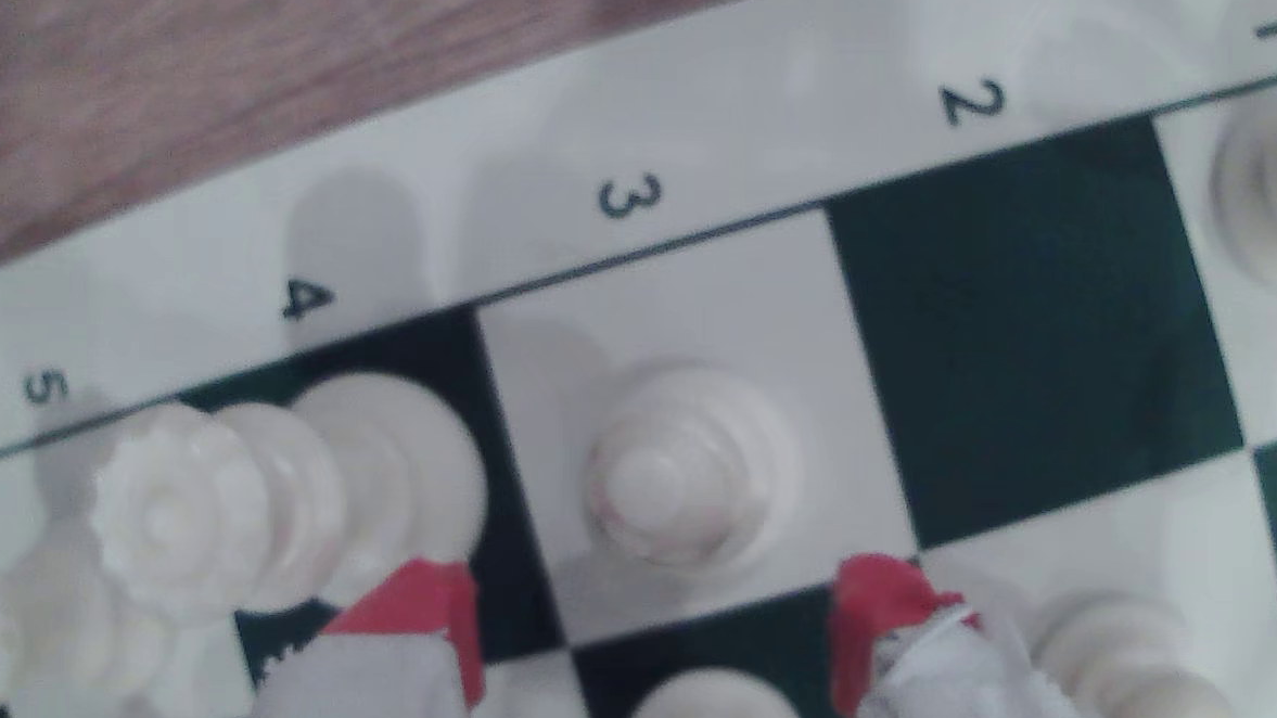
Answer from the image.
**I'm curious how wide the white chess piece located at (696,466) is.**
22 mm.

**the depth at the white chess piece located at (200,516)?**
90 mm.

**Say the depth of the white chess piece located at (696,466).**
125 mm.

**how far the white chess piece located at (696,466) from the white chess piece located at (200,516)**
50 mm.

